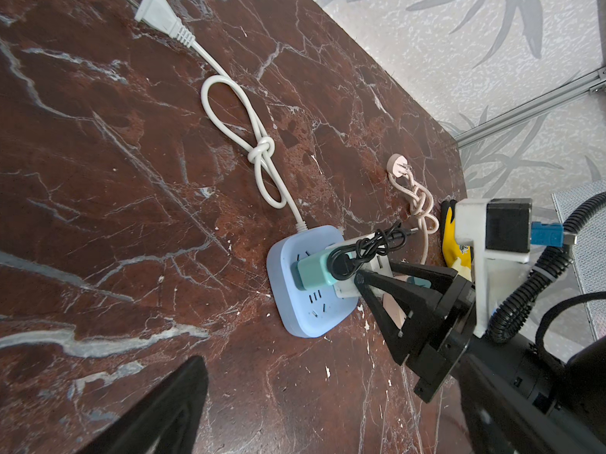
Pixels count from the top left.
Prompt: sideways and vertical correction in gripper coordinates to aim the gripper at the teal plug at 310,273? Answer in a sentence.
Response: The in-plane displacement from the gripper axis to the teal plug at 310,273 amounts to 2.0 cm left and 5.9 cm down.

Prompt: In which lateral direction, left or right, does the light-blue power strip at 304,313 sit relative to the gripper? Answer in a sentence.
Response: Measured against the claw, the light-blue power strip at 304,313 lies left.

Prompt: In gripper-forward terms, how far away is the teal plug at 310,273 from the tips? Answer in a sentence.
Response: The gripper's remaining advance to be level with the teal plug at 310,273 is 13.2 cm.

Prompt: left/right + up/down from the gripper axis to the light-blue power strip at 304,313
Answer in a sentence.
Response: The in-plane displacement from the gripper axis to the light-blue power strip at 304,313 amounts to 2.6 cm left and 9.8 cm down.

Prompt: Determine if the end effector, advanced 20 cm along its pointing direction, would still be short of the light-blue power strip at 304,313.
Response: No.

